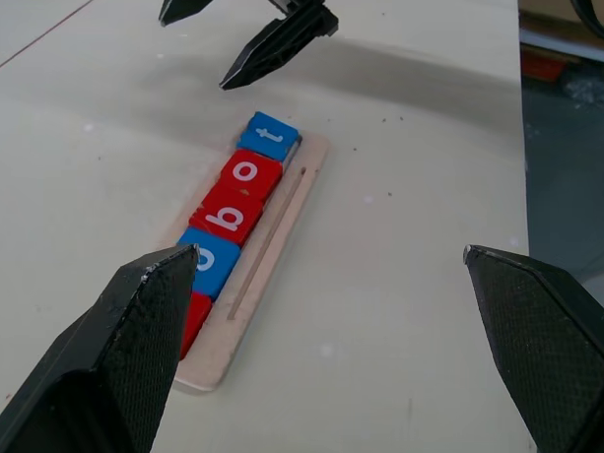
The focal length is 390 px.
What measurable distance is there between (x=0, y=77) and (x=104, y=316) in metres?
0.30

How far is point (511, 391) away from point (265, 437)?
4.18 inches

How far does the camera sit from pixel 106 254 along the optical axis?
19.9cm

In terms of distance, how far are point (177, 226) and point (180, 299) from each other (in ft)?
0.43

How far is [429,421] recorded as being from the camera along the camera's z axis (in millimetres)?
162

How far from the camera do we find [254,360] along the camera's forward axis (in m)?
0.17

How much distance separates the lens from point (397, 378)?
172 millimetres

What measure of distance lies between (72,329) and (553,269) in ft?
0.29

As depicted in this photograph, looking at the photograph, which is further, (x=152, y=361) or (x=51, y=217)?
(x=51, y=217)

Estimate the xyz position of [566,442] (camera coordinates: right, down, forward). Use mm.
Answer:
(44, 36, 65)

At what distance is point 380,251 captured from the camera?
0.21 metres

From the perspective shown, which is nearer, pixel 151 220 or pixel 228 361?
pixel 228 361

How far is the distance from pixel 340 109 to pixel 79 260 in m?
0.20

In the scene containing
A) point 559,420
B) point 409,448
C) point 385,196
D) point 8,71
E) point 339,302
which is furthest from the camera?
point 8,71

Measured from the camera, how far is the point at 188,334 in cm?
16.9

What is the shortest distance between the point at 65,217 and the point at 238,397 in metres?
0.14

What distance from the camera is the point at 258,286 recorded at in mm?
191

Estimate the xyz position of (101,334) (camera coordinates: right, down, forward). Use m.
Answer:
(-0.032, 0.017, 0.061)

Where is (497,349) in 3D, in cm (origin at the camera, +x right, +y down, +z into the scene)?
(4.4, 2.7, 8.6)

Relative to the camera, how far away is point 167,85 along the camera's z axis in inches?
11.14

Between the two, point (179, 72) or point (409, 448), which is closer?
point (409, 448)

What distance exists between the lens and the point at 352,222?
22.4 cm

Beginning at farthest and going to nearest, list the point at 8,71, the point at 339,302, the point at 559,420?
the point at 8,71, the point at 339,302, the point at 559,420
